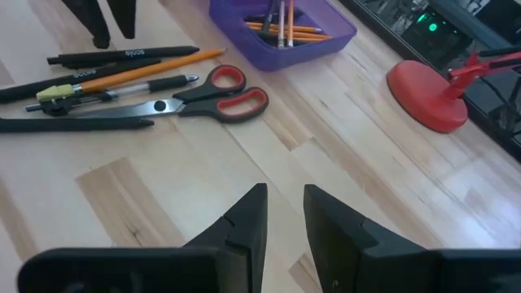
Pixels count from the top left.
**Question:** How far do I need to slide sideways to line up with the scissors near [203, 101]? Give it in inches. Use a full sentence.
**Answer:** The sideways correction needed to align the end effector with the scissors near [203, 101] is 2.8 inches left.

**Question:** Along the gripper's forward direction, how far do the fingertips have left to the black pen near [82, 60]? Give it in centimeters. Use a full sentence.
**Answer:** Along where the gripper points, the separation between its tips and the black pen near [82, 60] is 15.8 centimeters.

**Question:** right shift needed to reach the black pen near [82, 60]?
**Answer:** nope

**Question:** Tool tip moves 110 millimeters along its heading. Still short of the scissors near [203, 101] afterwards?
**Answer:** yep

